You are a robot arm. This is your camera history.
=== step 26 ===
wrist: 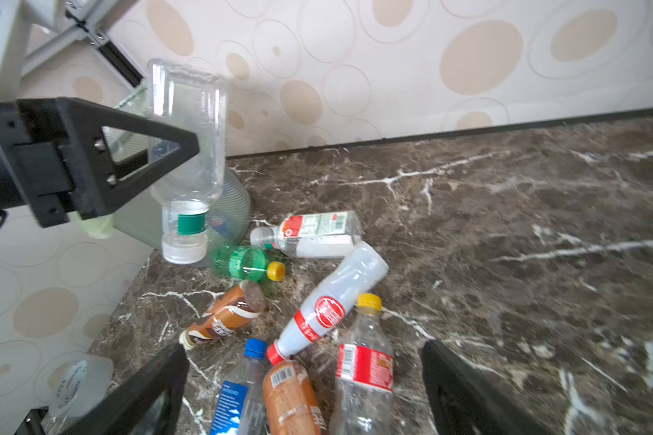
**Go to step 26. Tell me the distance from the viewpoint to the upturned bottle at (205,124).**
~7.8 inches

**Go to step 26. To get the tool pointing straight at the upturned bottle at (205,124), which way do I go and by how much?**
left by 3.2 inches, up by 2.4 inches

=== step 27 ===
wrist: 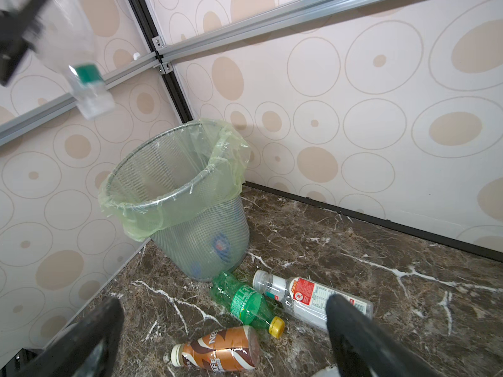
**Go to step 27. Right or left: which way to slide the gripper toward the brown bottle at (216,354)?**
left

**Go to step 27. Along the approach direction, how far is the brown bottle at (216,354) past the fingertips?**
~5.4 inches

